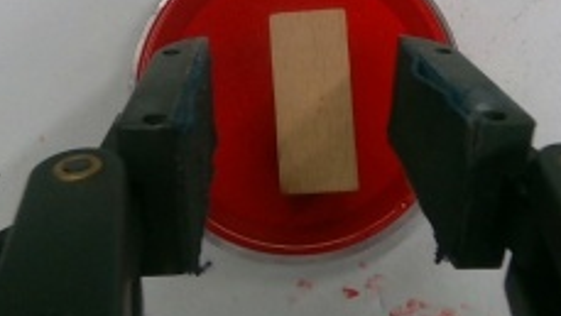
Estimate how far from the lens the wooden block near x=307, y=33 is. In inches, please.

4.0in.

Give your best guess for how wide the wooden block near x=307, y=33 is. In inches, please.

0.6in.

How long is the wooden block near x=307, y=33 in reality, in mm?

35mm.

